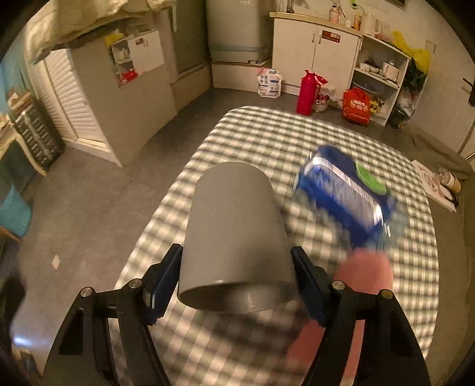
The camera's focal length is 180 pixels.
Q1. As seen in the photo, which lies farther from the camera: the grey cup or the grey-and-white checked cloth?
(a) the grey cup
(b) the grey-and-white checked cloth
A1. (b)

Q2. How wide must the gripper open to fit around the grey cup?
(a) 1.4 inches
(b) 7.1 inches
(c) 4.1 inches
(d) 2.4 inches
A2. (d)

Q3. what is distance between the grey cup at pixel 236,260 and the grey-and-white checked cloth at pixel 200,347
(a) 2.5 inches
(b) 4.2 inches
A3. (b)

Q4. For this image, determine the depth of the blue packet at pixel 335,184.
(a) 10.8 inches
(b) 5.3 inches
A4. (b)

